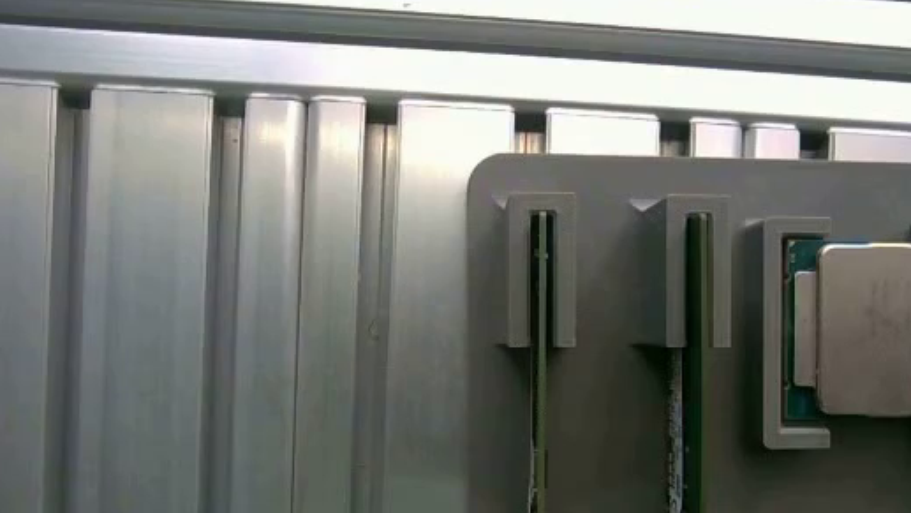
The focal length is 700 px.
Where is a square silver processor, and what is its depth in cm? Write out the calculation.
Position in the image: (890, 297)
Endpoints: (889, 415), (892, 244)
Size in pixels = sqrt((892 - 889)**2 + (415 - 244)**2) = 171 px
Physical size ~ 4.3 cm
Depth = focal length * physical size / size in pixels = 700 * 4.3 / 171 = 17.6 cm
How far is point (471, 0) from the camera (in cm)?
18.7
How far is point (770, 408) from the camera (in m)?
0.172
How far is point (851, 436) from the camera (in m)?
0.184
